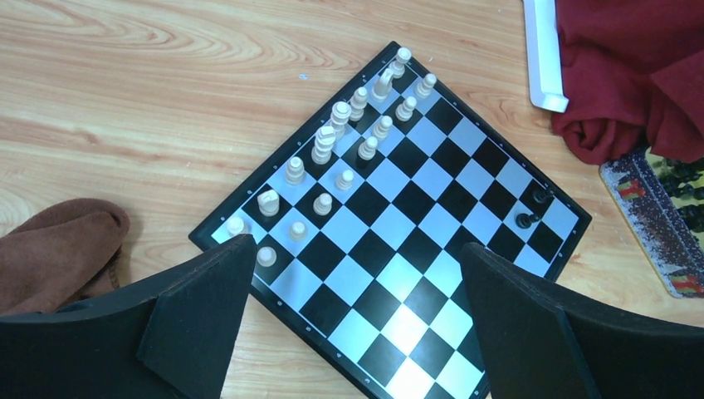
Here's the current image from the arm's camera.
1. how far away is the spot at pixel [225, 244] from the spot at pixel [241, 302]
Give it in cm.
2.3 cm.
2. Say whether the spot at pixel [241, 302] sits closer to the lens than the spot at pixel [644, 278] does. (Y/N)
Y.
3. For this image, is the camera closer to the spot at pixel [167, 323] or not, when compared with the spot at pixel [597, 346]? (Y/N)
N.
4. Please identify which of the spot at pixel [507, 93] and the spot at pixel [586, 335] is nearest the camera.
The spot at pixel [586, 335].
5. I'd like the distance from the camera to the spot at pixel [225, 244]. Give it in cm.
12.9 cm.
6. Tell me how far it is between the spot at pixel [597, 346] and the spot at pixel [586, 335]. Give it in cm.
0.3 cm.
